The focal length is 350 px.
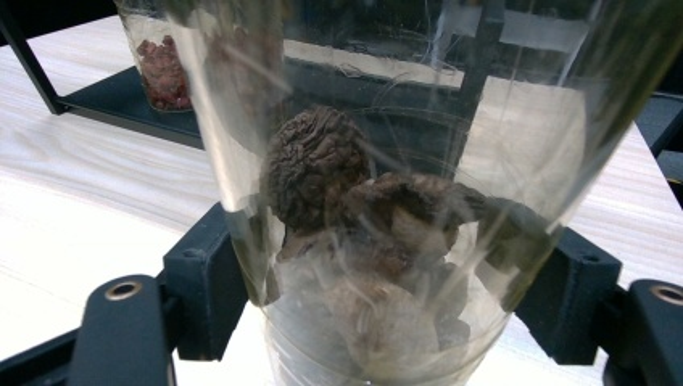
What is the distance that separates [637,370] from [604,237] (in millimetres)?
237

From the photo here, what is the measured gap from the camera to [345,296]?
0.200 feet

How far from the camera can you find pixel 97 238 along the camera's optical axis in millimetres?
233

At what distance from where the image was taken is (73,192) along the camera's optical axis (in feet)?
0.875

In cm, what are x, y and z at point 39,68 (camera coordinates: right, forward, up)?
(-28.2, 32.5, 11.6)

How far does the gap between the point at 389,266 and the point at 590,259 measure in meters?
0.043

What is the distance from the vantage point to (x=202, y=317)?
69 millimetres

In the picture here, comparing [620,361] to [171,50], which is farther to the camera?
[171,50]

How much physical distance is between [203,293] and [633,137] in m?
0.445

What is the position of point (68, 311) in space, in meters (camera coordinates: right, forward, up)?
(-0.153, 0.195, -0.067)

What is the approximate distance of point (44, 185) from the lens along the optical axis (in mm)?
271

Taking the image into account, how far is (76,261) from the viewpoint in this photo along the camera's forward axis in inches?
8.64

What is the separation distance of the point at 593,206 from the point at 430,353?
277 mm

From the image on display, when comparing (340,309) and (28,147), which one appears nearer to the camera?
(340,309)

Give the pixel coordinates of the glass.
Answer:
[379, 307]

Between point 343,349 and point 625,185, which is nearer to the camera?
point 343,349

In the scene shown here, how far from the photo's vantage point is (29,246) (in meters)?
0.227

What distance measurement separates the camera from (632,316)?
0.060 metres
